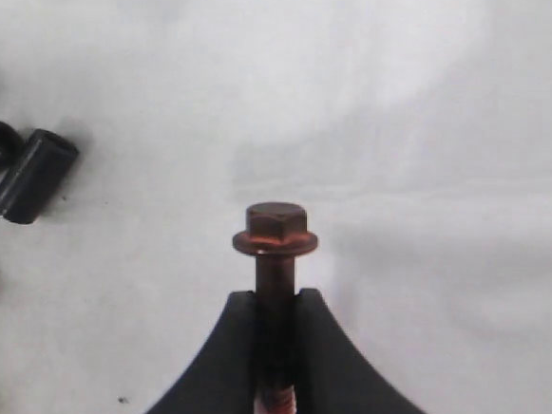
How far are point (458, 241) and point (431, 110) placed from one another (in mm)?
48

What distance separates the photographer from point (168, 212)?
0.190m

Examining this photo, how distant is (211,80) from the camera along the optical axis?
7.17 inches

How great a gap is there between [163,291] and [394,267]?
0.092 m

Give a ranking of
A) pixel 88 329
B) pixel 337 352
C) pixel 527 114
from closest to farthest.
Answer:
pixel 337 352 → pixel 527 114 → pixel 88 329

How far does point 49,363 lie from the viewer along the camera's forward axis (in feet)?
0.665

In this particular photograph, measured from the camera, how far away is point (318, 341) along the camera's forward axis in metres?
0.092

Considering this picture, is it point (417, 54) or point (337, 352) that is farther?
point (417, 54)

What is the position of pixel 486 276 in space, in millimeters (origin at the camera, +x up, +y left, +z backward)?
(-25, -74, -168)

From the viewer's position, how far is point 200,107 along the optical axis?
0.184 metres

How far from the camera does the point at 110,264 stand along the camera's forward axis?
0.641 feet

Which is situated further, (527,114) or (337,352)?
(527,114)

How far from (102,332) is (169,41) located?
123 millimetres

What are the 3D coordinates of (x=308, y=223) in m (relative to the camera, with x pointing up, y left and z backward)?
(-0.006, -0.012, -0.179)

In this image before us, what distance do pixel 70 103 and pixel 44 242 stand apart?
0.198 ft

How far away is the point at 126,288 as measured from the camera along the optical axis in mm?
195

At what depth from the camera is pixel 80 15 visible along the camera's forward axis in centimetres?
19.0

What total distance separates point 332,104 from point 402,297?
7.6 cm

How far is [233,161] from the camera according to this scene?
0.601 ft

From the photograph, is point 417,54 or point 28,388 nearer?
point 417,54

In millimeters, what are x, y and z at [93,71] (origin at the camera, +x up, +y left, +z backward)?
(56, 75, -191)

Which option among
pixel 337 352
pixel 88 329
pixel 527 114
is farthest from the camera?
pixel 88 329

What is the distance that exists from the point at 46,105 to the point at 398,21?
14.6 centimetres
